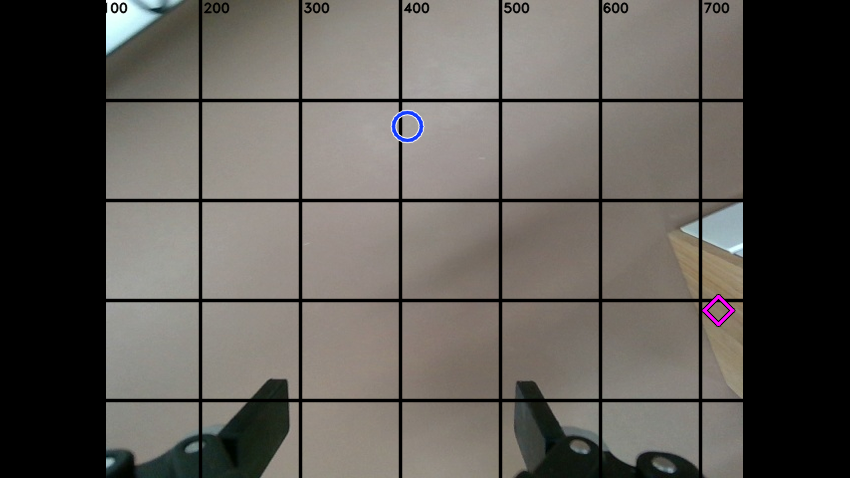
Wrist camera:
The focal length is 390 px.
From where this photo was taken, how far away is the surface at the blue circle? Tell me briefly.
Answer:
50.4 centimetres or so.
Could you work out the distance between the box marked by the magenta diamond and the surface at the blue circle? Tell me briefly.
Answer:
Close to 44.5 centimetres.
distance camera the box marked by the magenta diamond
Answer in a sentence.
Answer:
It's about 46.2 centimetres away.
